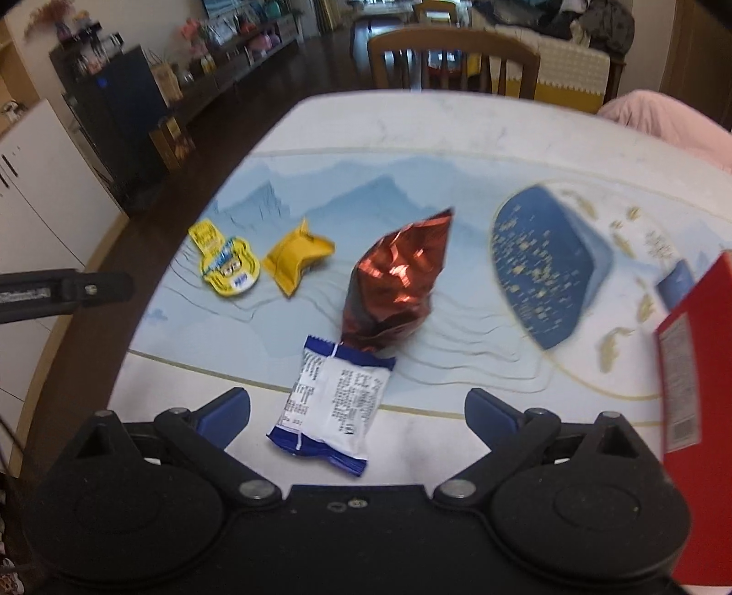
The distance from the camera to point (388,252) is 20.3cm.
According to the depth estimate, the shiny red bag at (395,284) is 19.5cm from the camera.
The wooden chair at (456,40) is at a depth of 63.5cm.
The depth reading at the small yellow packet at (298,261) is 26.4cm.
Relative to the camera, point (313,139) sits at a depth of 40.2cm.
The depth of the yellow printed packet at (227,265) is 28.9cm.
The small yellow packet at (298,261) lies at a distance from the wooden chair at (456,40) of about 80.3cm.
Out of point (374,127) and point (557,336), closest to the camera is point (557,336).
